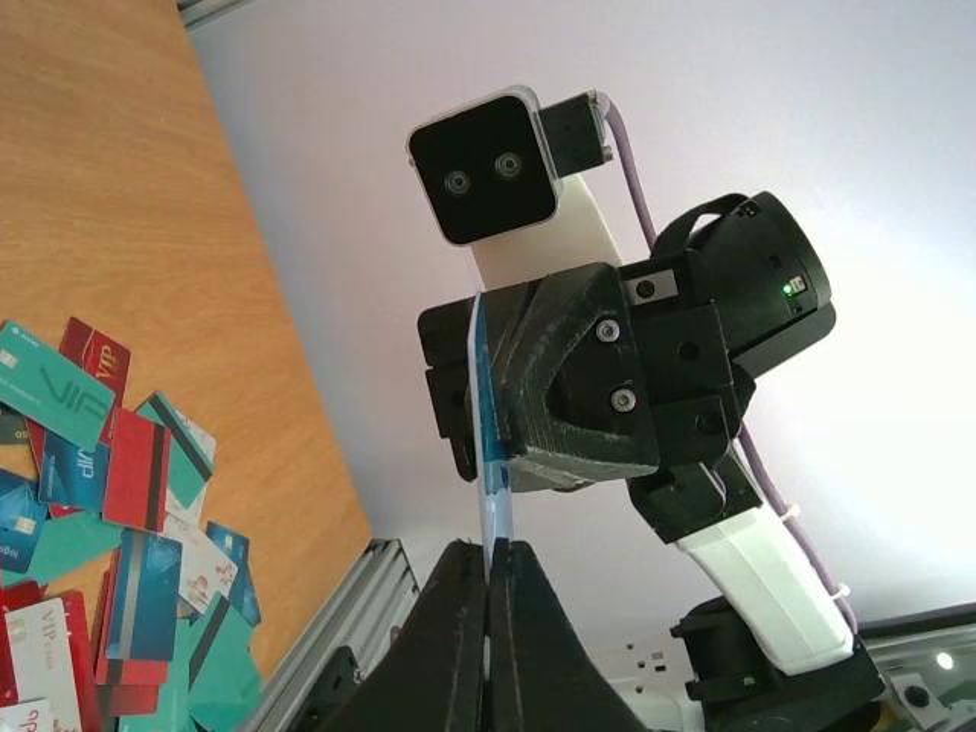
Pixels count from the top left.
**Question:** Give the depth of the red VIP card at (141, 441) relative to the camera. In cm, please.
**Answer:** 44.9 centimeters.

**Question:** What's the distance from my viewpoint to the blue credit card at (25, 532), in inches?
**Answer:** 13.7 inches.

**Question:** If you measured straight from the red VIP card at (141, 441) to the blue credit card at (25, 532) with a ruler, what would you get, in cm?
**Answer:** 10.8 centimeters.

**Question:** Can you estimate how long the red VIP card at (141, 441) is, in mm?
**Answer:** 84 millimeters.

